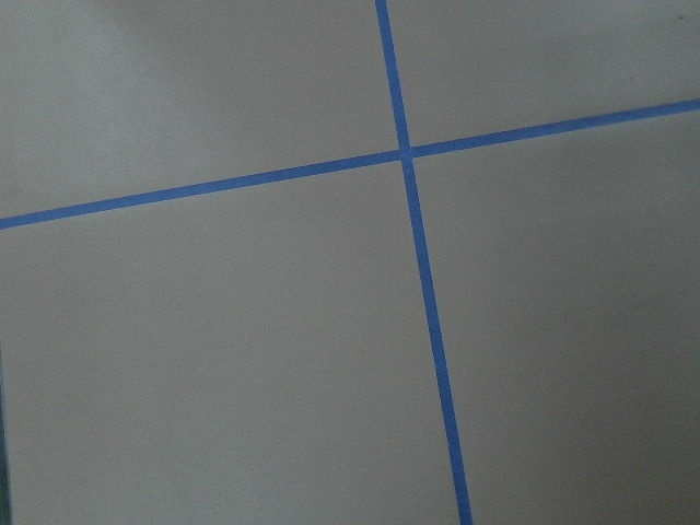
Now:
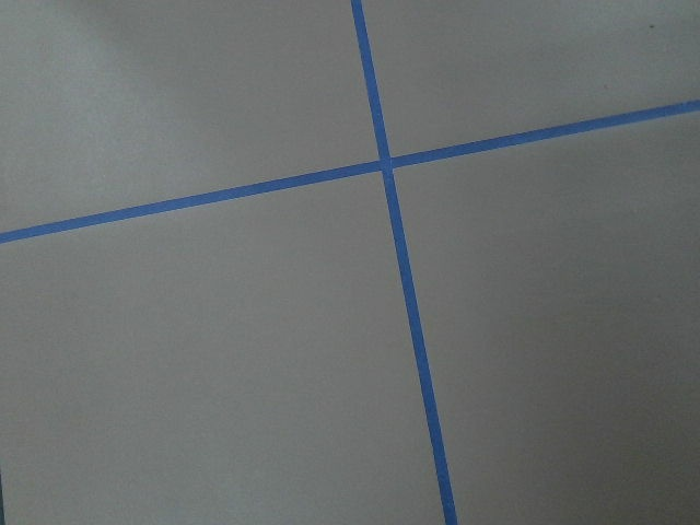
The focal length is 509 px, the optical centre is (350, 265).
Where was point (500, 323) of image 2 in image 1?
[520, 318]
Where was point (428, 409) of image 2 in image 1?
[444, 405]
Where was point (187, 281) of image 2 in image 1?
[200, 269]
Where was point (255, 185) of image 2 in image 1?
[271, 172]
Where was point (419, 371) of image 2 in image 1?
[436, 366]
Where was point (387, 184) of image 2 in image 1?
[407, 174]
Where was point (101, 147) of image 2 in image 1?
[114, 131]
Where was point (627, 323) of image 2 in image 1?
[651, 321]
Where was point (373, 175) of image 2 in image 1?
[392, 164]
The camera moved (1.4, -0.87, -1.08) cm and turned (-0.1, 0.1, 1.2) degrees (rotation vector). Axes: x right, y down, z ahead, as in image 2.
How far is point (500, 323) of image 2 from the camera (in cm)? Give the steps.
Match in image 1: (520, 318)
Lens distortion: small
With the camera's turn undone = (520, 318) rotated by (0.1, -0.1, -1.2) degrees = (520, 314)
Disparity in x = 520 − 500 = 20 px
Pixels from centre = 520 − 350 = 170 px
Depth = (focal length × move right − pixels from centre × move ahead) / disparity = (509 × 1.4 − 170 × (-1.08)) / 20 = (712.6 − (-183.6)) / 20 = 896.2 / 20 = 44.8 cm
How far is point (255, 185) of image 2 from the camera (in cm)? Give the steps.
Match in image 1: (271, 172)
Lens distortion: small
With the camera's turn undone = (271, 172) rotated by (0.1, -0.1, -1.2) degrees = (268, 173)
Disparity in x = 268 − 255 = 13 px
Pixels from centre = 268 − 350 = -82 px
Depth = (focal length × move right − pixels from centre × move ahead) / disparity = (509 × 1.4 − (-82) × (-1.08)) / 13 = (712.6 − 88.56) / 13 = 624.04 / 13 = 48.0 cm
